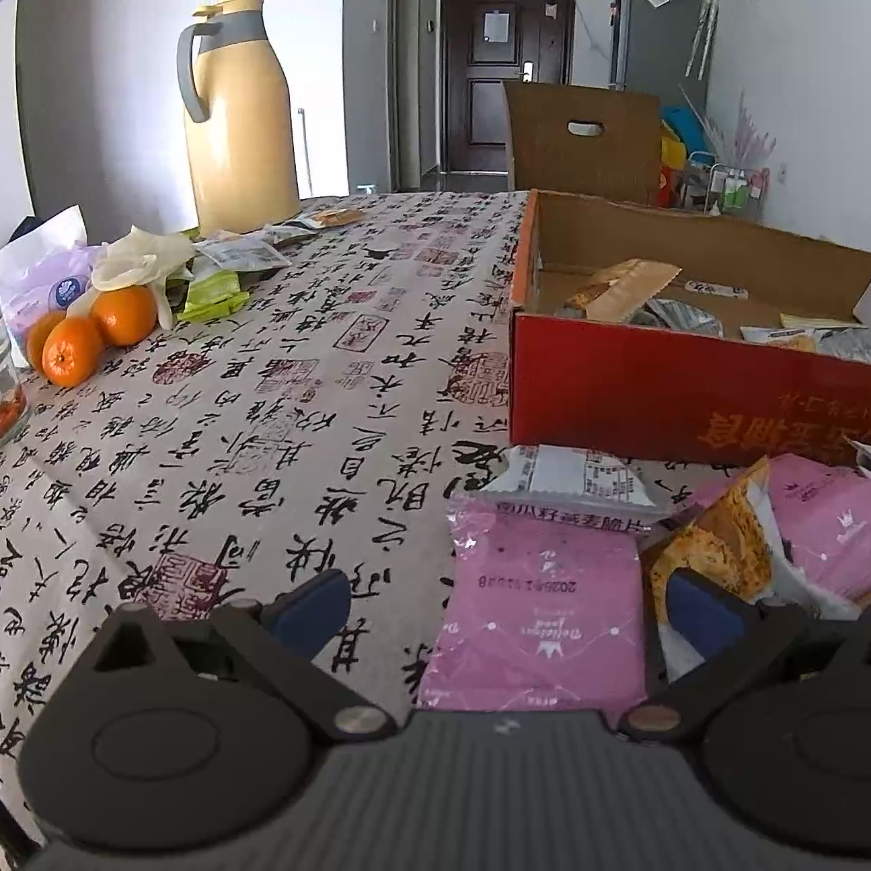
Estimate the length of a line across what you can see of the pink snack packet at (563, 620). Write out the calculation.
Real size ≈ 5.5 cm
Opposite edges: (448, 602), (643, 634)
Size in the image = √((643 - 448)² + (634 - 602)²) = 198 px
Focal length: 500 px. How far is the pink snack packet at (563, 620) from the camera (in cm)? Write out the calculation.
Distance = focal length · real size / size in the image = 500 · 5.5 / 198 = 13.9 cm
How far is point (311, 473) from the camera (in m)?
0.22
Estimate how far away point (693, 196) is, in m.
1.93
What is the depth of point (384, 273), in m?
0.39
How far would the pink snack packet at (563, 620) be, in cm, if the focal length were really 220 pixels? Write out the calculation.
Distance = focal length · real size / size in the image = 220 · 5.5 / 198 = 6.1 cm
